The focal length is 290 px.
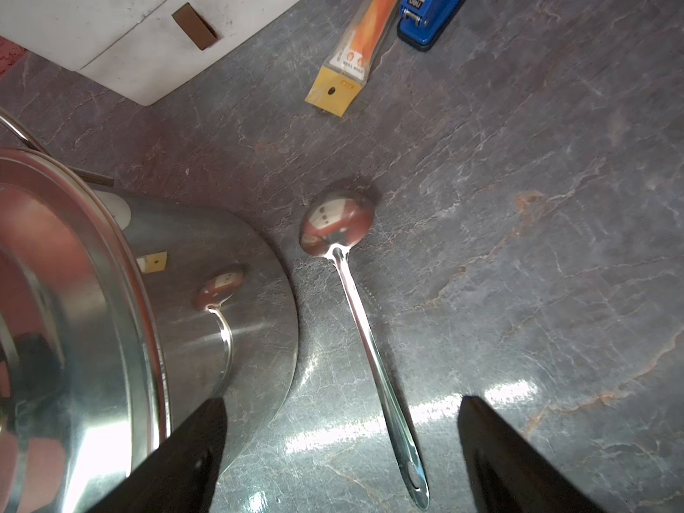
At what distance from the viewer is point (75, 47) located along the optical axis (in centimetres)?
25.4

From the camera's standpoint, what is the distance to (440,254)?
25.3 cm

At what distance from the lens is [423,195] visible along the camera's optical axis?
256mm

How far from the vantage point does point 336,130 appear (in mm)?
279

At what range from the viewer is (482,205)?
0.243 m

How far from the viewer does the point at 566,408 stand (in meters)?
0.227

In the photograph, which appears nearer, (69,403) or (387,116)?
(69,403)

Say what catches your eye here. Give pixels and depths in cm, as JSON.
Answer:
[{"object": "orange-and-tan packet", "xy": [352, 54], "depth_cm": 25.9}, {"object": "long silver spoon", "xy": [366, 337], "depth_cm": 26.3}]

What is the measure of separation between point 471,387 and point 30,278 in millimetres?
292

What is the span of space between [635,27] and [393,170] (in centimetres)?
19.7

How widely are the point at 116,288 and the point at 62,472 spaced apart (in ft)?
0.246

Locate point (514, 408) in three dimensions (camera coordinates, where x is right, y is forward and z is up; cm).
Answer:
(14.0, 23.7, -11.5)

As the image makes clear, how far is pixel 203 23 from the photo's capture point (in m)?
0.270

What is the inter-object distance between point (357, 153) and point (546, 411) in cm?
25.6

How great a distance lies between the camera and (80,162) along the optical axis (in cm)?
38.2

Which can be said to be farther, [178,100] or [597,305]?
[178,100]

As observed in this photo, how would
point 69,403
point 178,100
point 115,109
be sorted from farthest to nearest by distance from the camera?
1. point 115,109
2. point 178,100
3. point 69,403

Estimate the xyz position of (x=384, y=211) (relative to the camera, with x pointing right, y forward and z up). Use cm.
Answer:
(3.9, 26.6, 3.9)
